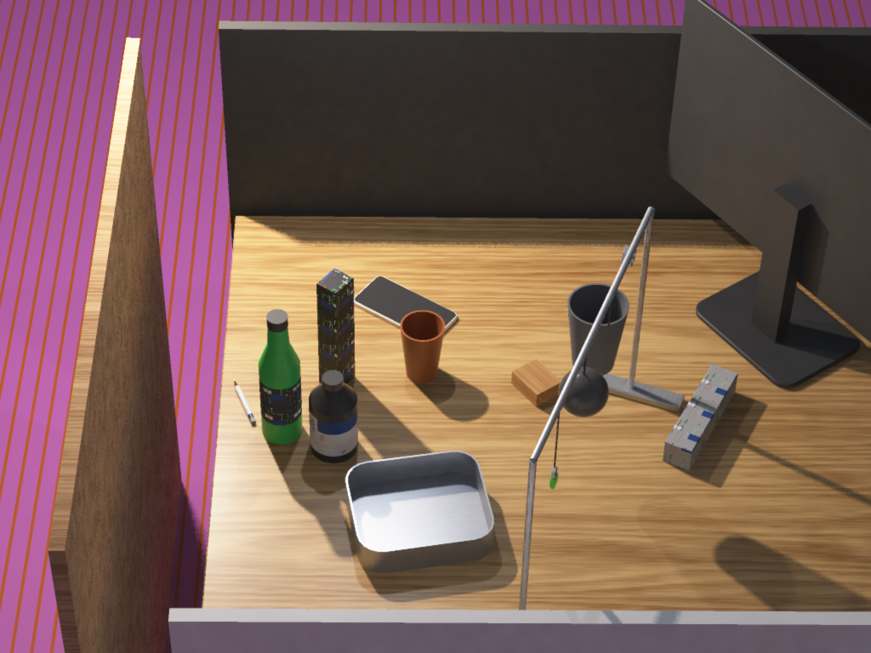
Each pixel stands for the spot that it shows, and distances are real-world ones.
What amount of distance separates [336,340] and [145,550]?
1.706 feet

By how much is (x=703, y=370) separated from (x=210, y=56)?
6.448 ft

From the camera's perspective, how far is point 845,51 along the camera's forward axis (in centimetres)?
335.5

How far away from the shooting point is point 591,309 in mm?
3042

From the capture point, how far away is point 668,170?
345.7 cm

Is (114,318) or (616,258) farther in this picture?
(616,258)

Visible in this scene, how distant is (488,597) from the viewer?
3009 mm

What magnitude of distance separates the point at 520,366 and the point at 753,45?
585mm

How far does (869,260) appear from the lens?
312.3 centimetres

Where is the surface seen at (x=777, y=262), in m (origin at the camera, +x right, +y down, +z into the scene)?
(0.508, -0.095, 3.267)

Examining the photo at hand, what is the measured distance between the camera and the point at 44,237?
14.743ft

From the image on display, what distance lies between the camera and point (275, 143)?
136.77 inches

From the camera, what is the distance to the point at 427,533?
3.084 metres

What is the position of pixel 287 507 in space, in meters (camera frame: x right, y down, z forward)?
(-0.211, 0.256, 3.119)

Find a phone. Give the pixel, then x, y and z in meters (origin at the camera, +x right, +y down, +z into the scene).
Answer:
(397, 302), at (-0.059, -0.038, 3.411)

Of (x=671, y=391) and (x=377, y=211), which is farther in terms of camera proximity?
(x=377, y=211)

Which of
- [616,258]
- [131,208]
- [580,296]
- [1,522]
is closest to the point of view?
[580,296]

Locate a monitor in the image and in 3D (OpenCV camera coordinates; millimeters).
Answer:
[775,196], at (495, -189, 3204)

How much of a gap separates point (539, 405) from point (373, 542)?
36.1 cm
